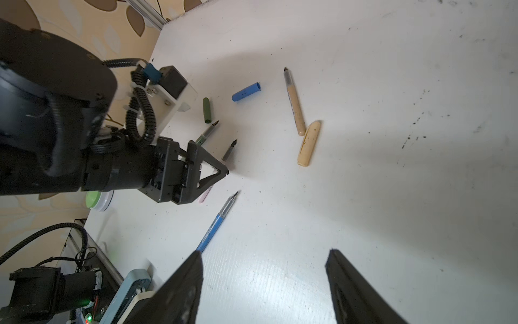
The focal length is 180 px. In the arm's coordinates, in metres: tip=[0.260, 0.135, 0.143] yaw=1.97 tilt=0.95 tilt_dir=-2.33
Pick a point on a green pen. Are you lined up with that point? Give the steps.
Green pen: pixel (204, 136)
Going straight down, the gripper lands at: (322, 246)
Error right in the picture ~ -0.204 m
Error up in the picture ~ 0.180 m
Picture right, in the arm's axes = (cos(yaw), sin(yaw)) = (cos(1.97), sin(1.97)) = (-0.389, 0.921)
Picture up, in the arm's axes = (-sin(yaw), cos(yaw)) = (-0.921, -0.389)
Move = error right * picture right + error up * picture up = -0.204 * (-0.389, 0.921) + 0.180 * (-0.921, -0.389) = (-0.086, -0.258) m
Target = tip + move = (0.260, 0.135) + (-0.086, -0.258) = (0.174, -0.123) m
Length of the move = sqrt((-0.086)**2 + (-0.258)**2) = 0.272 m
Lined up (within 0.02 m)? 0.272 >= 0.02, so no
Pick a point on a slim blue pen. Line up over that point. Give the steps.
Slim blue pen: pixel (224, 212)
Going straight down, the gripper lands at: (322, 246)
Error right in the picture ~ -0.143 m
Error up in the picture ~ 0.042 m
Picture right, in the arm's axes = (cos(yaw), sin(yaw)) = (cos(1.97), sin(1.97)) = (-0.389, 0.921)
Picture up, in the arm's axes = (-sin(yaw), cos(yaw)) = (-0.921, -0.389)
Move = error right * picture right + error up * picture up = -0.143 * (-0.389, 0.921) + 0.042 * (-0.921, -0.389) = (0.017, -0.148) m
Target = tip + move = (0.260, 0.135) + (0.017, -0.148) = (0.277, -0.013) m
Length of the move = sqrt(0.017**2 + (-0.148)**2) = 0.149 m
Lined up before the move (within 0.02 m)? 0.149 >= 0.02, so no
